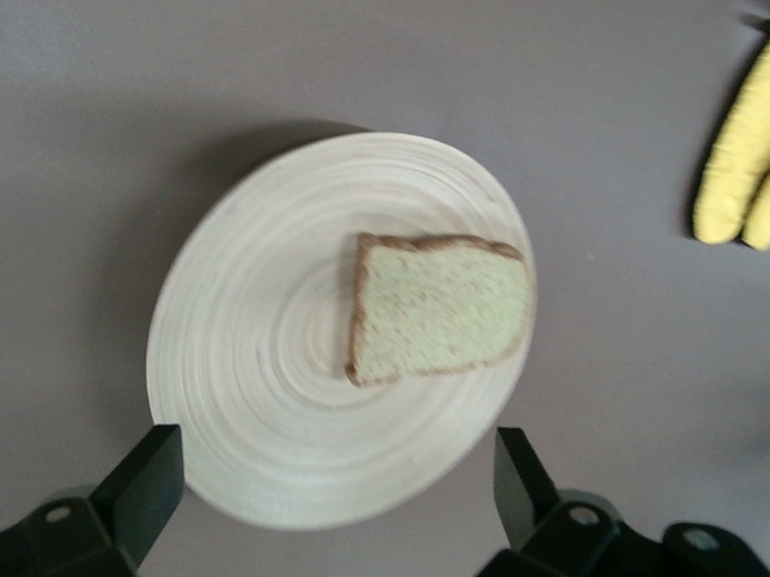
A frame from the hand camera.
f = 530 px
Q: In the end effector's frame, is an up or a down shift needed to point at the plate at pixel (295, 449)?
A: down
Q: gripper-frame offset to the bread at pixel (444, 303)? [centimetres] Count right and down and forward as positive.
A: [6.5, -0.7, 24.1]
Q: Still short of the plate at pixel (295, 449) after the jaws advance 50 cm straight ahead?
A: no
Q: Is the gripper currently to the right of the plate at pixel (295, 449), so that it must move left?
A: yes
